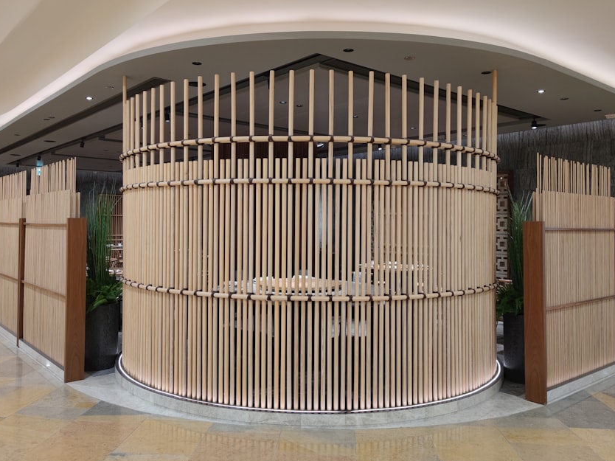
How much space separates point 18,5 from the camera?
4.41 m

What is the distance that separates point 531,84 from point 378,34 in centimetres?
216

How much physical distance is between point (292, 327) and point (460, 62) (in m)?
2.80

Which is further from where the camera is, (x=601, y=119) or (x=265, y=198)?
(x=601, y=119)

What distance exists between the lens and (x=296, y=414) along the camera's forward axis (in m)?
3.56

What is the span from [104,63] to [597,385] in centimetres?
522

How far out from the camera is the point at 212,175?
3695 millimetres

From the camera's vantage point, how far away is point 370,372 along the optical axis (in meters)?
3.64

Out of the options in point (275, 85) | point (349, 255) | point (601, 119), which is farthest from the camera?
point (601, 119)

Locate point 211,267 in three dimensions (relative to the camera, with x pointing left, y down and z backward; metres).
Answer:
(0.66, 0.25, -3.69)

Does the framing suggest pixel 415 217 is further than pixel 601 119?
No

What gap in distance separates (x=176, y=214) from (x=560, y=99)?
4681mm

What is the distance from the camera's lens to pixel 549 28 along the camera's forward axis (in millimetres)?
4708

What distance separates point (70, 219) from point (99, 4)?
182 cm

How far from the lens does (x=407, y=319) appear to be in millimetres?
3683

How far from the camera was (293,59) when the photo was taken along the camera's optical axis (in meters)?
4.65

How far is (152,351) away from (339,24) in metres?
3.00

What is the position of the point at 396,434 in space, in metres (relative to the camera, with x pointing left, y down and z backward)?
(-0.57, 1.30, -3.47)

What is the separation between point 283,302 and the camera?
3560mm

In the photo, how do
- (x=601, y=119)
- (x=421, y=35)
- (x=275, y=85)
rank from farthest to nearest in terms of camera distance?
1. (x=601, y=119)
2. (x=275, y=85)
3. (x=421, y=35)

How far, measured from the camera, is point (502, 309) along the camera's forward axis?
4.74 meters

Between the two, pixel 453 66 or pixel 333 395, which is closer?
pixel 333 395

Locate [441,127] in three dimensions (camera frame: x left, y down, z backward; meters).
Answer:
(-2.11, -1.63, -8.44)
